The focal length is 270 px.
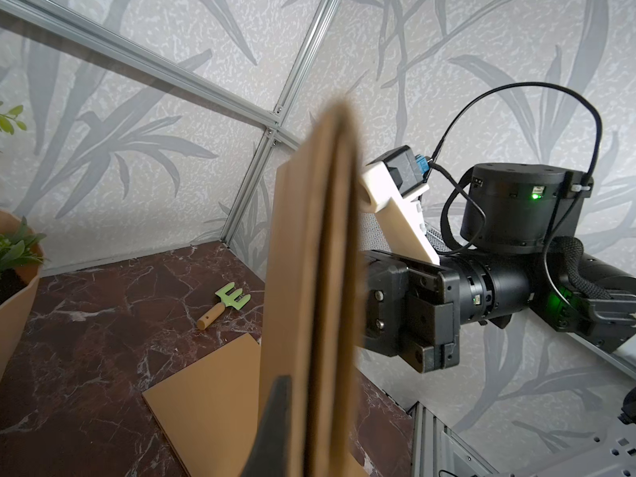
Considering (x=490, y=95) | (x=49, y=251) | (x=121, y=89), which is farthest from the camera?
(x=490, y=95)

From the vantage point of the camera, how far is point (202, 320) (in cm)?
51.7

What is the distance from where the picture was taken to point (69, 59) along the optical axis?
341mm

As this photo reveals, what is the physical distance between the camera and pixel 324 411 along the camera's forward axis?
73 mm

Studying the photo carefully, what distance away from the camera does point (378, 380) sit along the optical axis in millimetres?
777

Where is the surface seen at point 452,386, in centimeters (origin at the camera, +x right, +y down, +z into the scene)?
(33.2, 34.7, 70.8)

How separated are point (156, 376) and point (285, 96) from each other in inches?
27.69

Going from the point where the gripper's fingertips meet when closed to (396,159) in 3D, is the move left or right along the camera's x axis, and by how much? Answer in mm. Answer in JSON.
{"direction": "right", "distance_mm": 67}

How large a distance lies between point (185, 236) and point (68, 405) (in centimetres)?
48.0

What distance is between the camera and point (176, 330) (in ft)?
1.626

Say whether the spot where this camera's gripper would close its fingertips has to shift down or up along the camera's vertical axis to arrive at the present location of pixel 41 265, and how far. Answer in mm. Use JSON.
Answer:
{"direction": "up", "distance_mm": 23}

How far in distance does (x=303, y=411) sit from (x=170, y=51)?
577 mm

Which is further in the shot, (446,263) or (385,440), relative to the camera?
(385,440)

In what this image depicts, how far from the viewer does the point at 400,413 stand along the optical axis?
26.17 inches

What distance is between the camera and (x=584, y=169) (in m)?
0.574

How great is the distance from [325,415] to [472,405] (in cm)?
80.1

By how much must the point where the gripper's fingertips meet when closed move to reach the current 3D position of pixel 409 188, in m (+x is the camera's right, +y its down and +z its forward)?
(0.077, -0.086, 0.116)

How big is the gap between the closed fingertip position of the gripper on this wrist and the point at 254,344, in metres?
0.524

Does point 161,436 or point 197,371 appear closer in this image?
point 161,436

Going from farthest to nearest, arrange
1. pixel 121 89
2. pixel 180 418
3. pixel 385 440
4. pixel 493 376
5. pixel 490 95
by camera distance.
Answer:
pixel 493 376
pixel 490 95
pixel 385 440
pixel 121 89
pixel 180 418

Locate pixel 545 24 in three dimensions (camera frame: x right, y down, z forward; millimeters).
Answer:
(441, -392, 567)

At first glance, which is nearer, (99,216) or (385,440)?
(99,216)

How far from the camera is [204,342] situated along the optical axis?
0.511 metres

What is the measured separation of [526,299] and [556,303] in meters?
0.018

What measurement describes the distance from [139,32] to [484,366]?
3.075 ft

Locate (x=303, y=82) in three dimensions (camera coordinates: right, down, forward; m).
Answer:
(-0.046, -0.415, 0.754)

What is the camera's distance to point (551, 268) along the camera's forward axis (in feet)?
0.778
